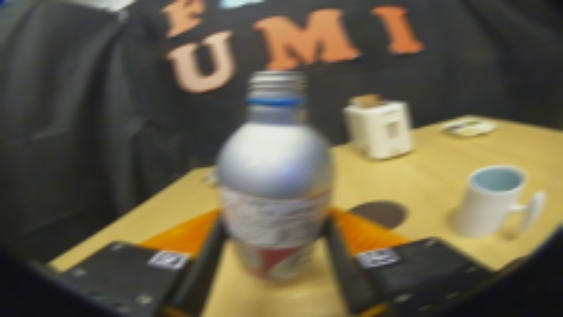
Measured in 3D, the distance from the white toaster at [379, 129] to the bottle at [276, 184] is 0.510 meters.
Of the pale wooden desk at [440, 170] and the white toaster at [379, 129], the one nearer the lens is the pale wooden desk.
